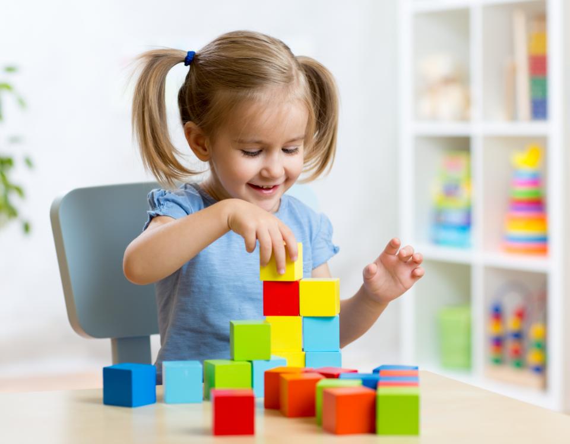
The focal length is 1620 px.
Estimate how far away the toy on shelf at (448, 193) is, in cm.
428.9
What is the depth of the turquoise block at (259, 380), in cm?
162.4
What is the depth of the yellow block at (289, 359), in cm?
166.4
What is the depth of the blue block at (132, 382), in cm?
159.1
